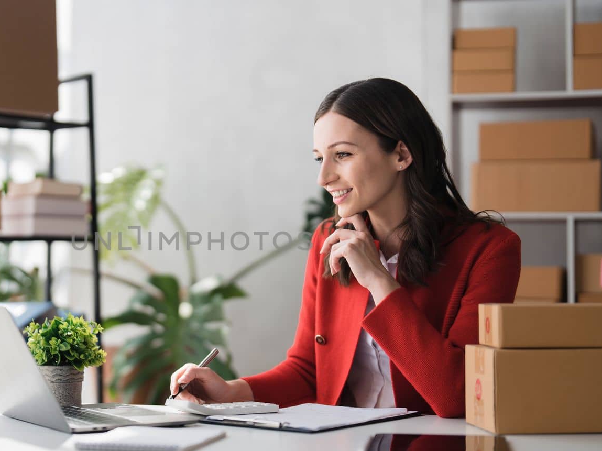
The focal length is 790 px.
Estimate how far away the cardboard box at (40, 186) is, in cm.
267.6
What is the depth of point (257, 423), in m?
1.183
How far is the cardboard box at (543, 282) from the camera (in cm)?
295.5
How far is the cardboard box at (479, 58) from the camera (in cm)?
303.7
